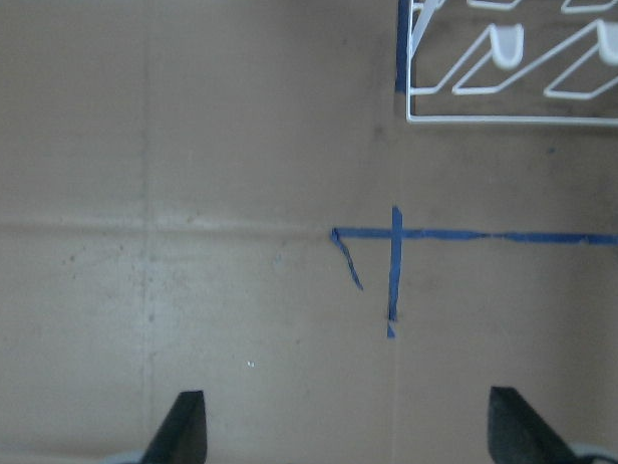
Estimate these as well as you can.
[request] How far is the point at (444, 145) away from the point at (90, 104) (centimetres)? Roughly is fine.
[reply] 36 cm
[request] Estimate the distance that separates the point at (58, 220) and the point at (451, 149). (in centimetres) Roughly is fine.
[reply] 40 cm
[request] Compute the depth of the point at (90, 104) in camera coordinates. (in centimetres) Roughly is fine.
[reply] 47 cm
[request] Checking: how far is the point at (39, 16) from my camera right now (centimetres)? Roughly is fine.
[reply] 47 cm
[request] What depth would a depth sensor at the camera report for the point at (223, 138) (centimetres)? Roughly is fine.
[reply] 47 cm
